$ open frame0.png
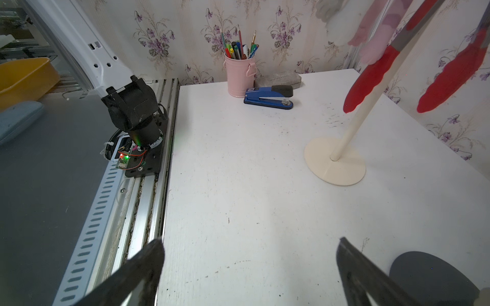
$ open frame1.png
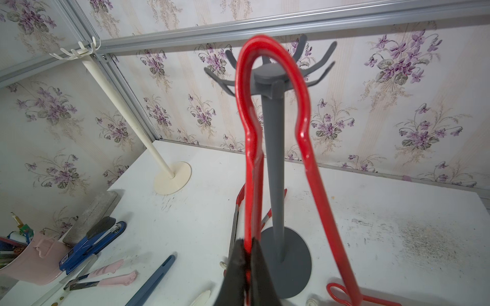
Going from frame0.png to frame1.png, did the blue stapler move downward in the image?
yes
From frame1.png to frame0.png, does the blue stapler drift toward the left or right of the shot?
right
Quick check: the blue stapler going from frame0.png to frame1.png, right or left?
left
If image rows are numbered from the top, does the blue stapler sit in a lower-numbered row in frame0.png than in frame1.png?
yes
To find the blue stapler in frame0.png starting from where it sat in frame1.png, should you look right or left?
right
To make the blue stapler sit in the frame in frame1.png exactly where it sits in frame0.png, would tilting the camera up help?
no
